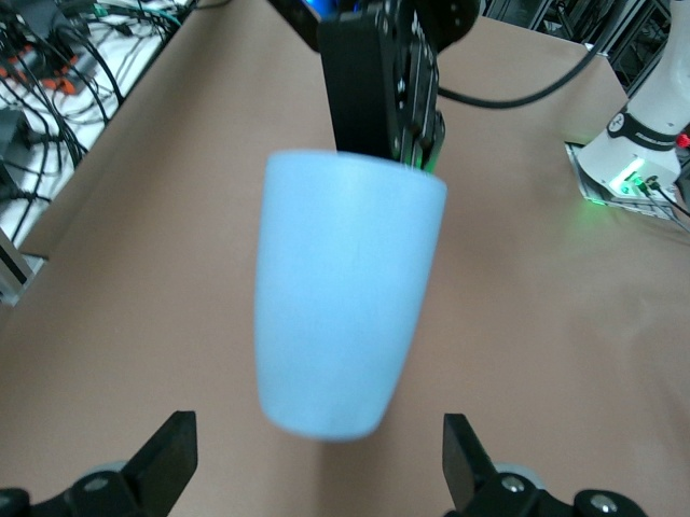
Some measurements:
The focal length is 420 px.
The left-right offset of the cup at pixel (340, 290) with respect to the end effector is 0.007 m to the right.
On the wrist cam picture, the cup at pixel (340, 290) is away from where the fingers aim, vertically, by 0.052 m up.
